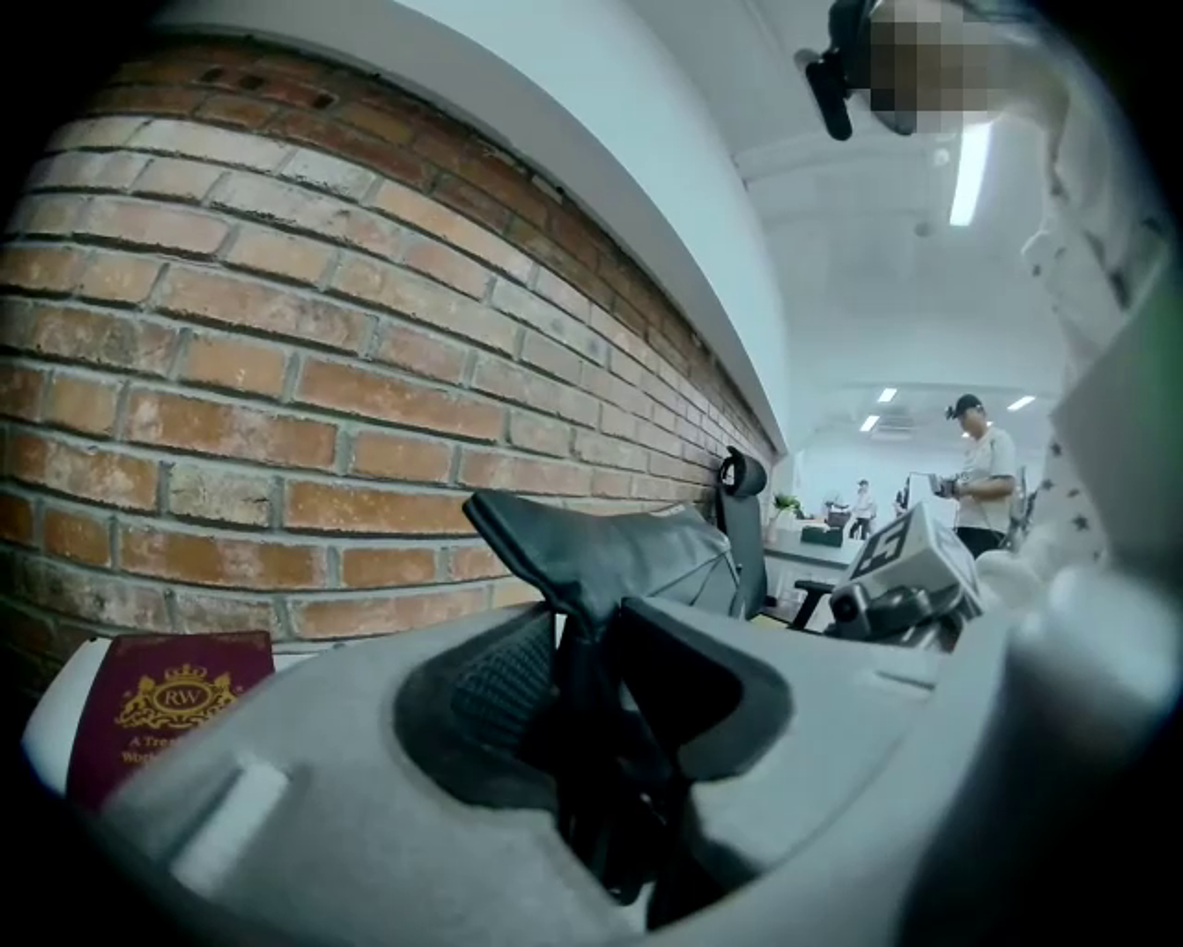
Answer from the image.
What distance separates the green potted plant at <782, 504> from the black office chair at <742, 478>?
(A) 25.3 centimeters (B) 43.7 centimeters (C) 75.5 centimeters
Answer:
C
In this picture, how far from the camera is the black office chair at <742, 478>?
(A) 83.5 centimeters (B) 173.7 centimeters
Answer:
A
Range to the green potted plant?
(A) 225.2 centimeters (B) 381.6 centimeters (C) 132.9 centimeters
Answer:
C
